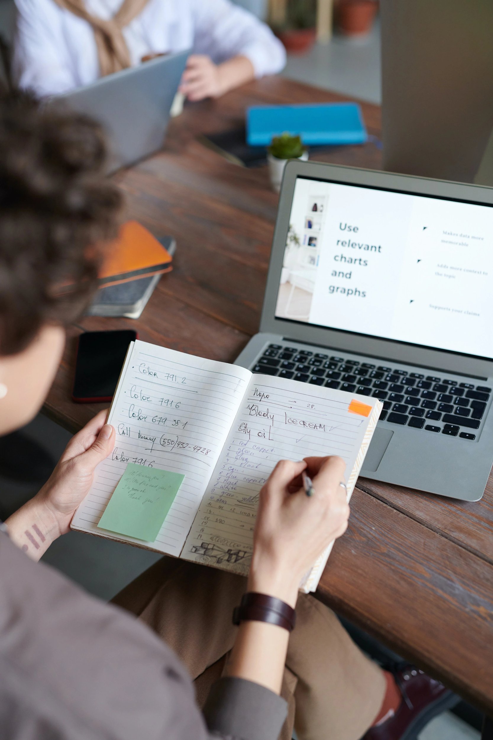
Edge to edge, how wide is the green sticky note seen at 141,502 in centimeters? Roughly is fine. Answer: 9
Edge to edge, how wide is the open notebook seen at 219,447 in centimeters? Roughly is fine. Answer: 31
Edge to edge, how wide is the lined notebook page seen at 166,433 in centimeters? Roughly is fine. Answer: 13
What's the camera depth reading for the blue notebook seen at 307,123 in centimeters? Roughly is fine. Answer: 149
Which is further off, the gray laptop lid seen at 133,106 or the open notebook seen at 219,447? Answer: gray laptop lid
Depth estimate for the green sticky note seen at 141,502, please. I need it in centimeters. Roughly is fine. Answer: 87
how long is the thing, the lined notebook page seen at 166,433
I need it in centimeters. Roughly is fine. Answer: 22
